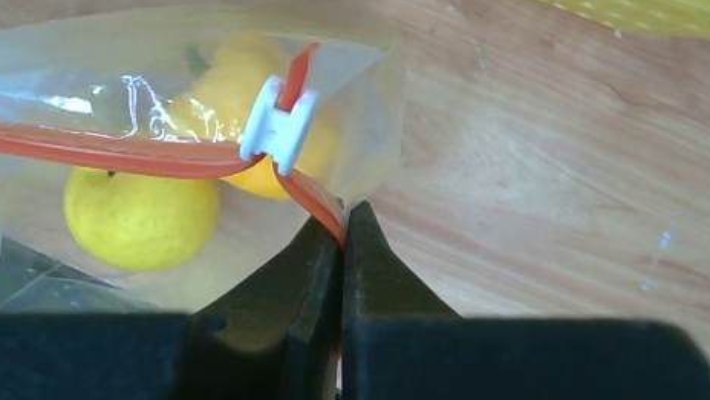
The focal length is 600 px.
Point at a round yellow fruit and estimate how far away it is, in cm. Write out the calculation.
Location: (140, 222)
Endpoints: (65, 215), (212, 230)
Apparent span = √((212 - 65)² + (230 - 215)²) = 148 px
True span ≈ 7.3 cm
Depth = focal length · true span / apparent span = 600 · 7.3 / 148 = 29.6 cm
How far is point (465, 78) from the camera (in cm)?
37.3
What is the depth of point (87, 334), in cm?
3.3
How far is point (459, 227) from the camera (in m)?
0.382
